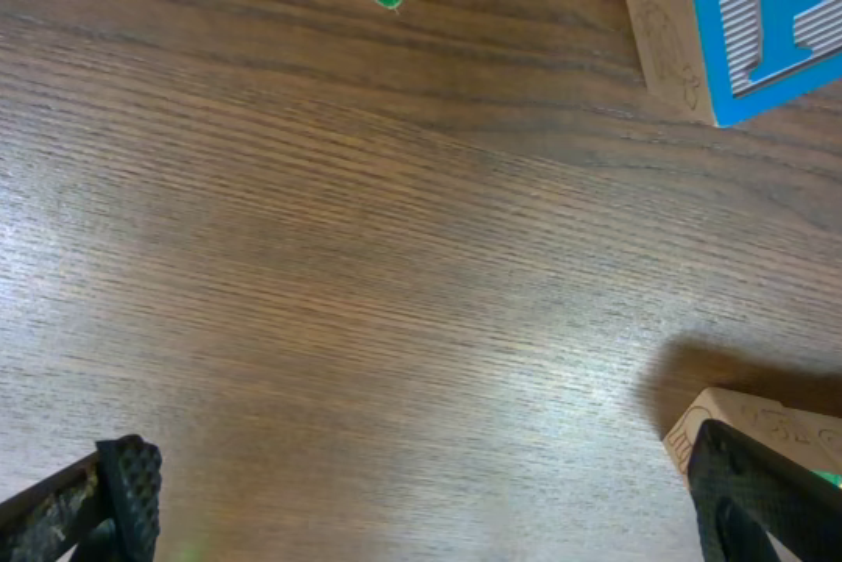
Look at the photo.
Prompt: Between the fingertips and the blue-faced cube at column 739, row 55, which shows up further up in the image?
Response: The blue-faced cube at column 739, row 55.

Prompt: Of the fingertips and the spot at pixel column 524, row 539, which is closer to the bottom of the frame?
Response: The spot at pixel column 524, row 539.

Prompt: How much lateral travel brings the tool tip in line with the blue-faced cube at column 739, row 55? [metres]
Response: right by 0.057

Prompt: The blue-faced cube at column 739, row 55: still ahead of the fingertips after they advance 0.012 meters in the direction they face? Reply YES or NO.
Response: YES.

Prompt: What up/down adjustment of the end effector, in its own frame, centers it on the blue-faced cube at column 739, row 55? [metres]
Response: up by 0.069

